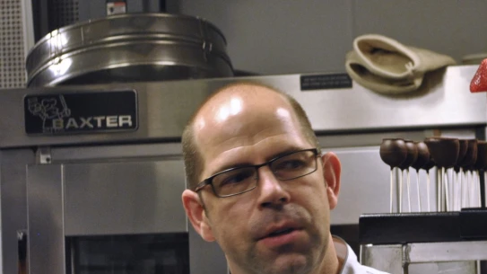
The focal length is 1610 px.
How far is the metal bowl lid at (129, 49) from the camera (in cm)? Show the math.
Edge pixels: (26, 56), (227, 45)
True span ≈ 31.2 cm
Span in the image = √((227 - 26)² + (56 - 45)²) = 201 px
Distance = focal length × true span / span in the image = 1610 × 31.2 / 201 = 249.9 cm
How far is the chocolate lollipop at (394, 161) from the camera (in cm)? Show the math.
Edge pixels: (393, 138), (393, 212)
True span ≈ 8.5 cm
Span in the image = 212 - 138 = 74 px
Distance = focal length × true span / span in the image = 1610 × 8.5 / 74 = 184.9 cm
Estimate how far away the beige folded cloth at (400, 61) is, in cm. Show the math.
Edge pixels: (357, 37), (450, 65)
True span ≈ 14.7 cm
Span in the image = √((450 - 357)² + (65 - 37)²) = 97 px
Distance = focal length × true span / span in the image = 1610 × 14.7 / 97 = 244.0 cm
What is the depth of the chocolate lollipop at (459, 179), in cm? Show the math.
Edge pixels: (460, 139), (455, 210)
True span ≈ 8.5 cm
Span in the image = √((460 - 455)² + (210 - 139)²) = 71 px
Distance = focal length × true span / span in the image = 1610 × 8.5 / 71 = 192.7 cm
